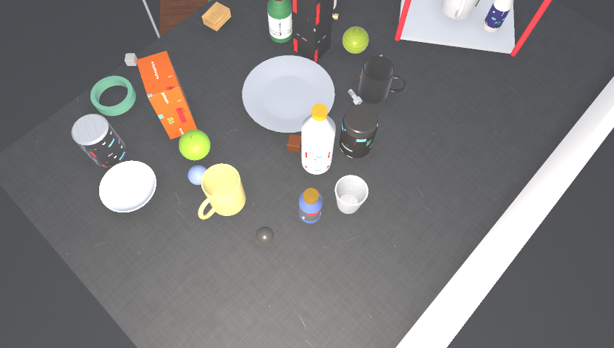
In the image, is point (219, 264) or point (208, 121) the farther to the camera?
point (208, 121)

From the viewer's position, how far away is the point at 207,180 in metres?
0.91

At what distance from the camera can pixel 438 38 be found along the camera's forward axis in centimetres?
114.7

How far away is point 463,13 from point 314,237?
2.297 ft

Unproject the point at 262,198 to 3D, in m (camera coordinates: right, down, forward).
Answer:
(-0.096, 0.052, 0.973)

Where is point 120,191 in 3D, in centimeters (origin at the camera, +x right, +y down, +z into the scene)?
(-40.3, 3.7, 97.3)

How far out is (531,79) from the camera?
1111 millimetres

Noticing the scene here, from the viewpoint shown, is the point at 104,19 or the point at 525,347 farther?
the point at 104,19

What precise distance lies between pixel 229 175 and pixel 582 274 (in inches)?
59.85

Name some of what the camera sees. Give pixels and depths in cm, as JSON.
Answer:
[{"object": "block", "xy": [216, 16], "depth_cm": 114.6}, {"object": "box", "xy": [166, 93], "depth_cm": 88.9}]

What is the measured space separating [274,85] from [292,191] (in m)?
0.28

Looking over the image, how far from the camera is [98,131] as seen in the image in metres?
0.91

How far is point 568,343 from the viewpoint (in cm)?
164.1

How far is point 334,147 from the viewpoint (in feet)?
3.37

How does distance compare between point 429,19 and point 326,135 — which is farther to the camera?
point 429,19

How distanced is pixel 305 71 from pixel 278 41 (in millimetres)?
120

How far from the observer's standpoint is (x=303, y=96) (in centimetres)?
107.9

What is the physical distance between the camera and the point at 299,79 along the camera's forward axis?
109.9 centimetres
